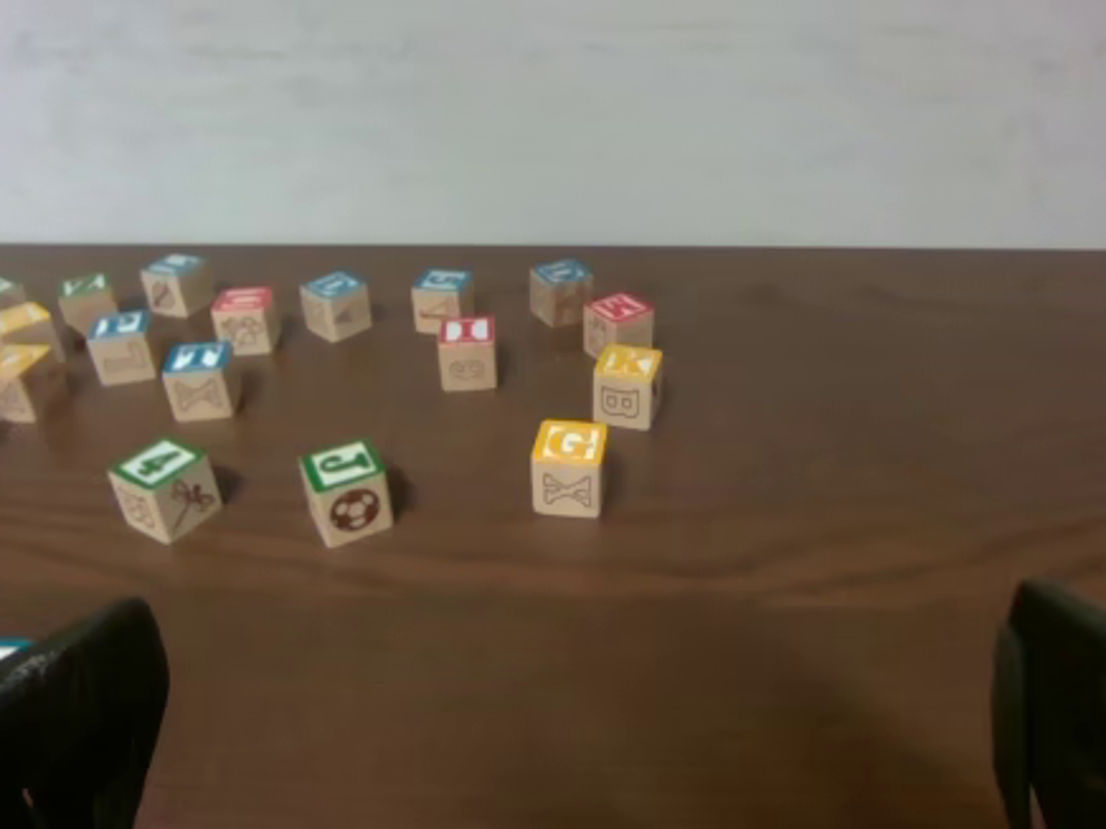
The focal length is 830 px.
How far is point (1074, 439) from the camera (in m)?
0.40
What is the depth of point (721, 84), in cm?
55.8
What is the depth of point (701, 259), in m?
0.59
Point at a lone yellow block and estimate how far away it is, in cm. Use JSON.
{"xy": [569, 467], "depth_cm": 34.8}
